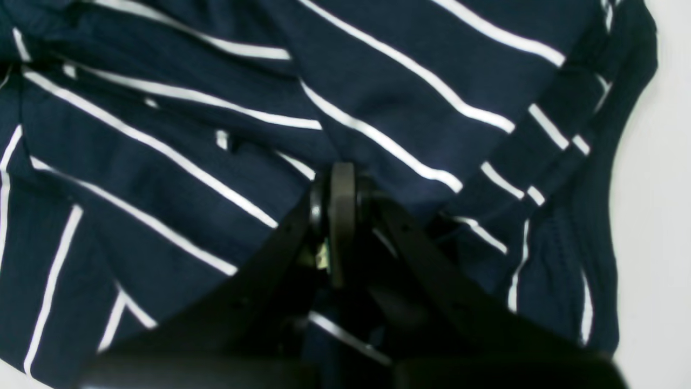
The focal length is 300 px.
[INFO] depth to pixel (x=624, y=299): 146 mm
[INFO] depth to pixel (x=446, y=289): 62 mm
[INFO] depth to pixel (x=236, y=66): 117 mm
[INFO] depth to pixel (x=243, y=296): 60 mm
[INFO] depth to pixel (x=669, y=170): 150 mm
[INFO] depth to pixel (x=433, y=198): 108 mm
